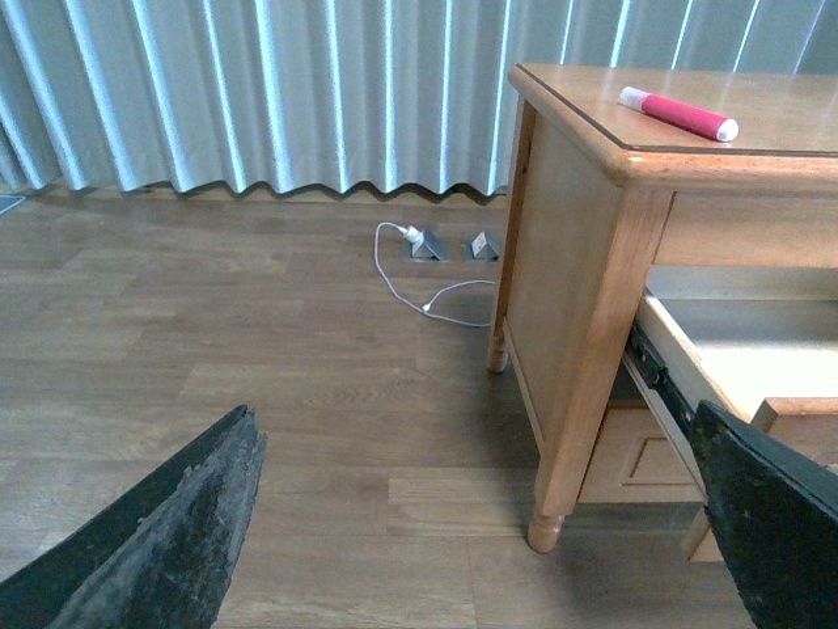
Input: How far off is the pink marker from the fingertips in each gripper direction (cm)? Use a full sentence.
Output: In the tool frame, the pink marker is offset from the fingertips by 20.4 cm to the right, 0.5 cm up and 33.7 cm forward.
